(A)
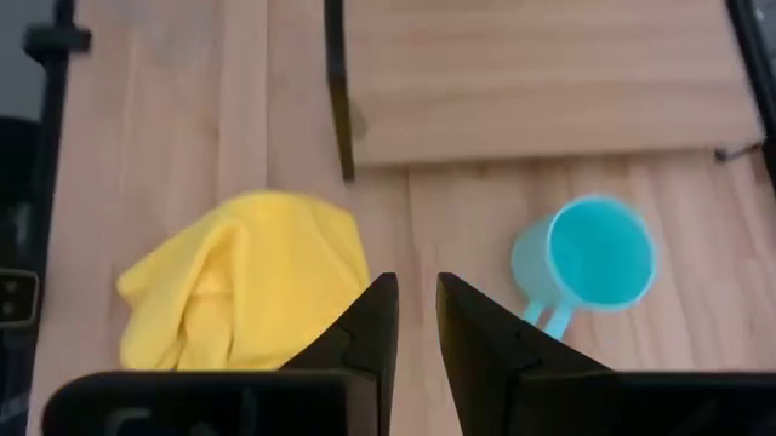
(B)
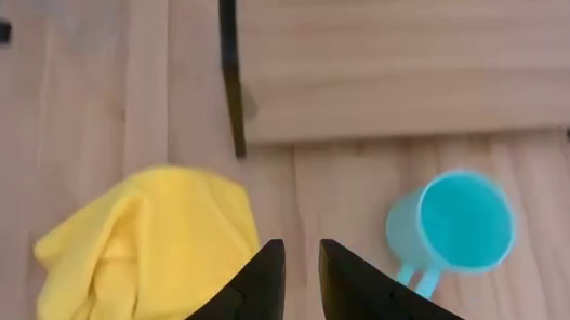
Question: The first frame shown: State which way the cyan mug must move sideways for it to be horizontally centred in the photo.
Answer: Left

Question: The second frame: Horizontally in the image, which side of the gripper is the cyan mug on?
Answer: Right

